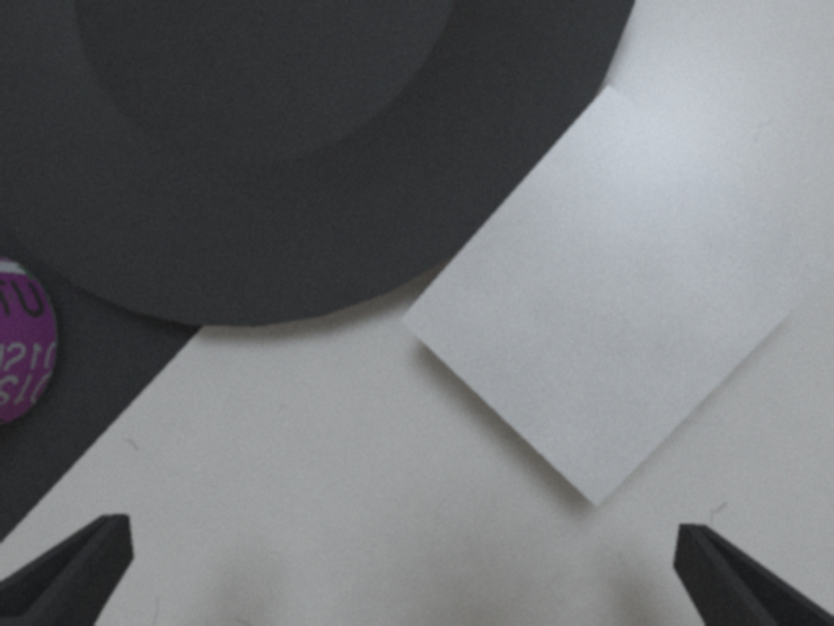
Question: How far is it, along the gripper's heading, from the fingertips to the spot at pixel (416, 494)?
Answer: 6.7cm.

Question: What lateral and vertical jog brings the TCP onto the line toward the block at pixel (613, 294)?
Answer: 4.3cm right, then 2.8cm up.

Question: Give the horizontal offset in the image from the fingertips to the spot at pixel (416, 494).
Answer: 0.2cm right.

Question: State the lateral offset of the spot at pixel (657, 196) with respect to the gripper tips.
Answer: 5.1cm right.

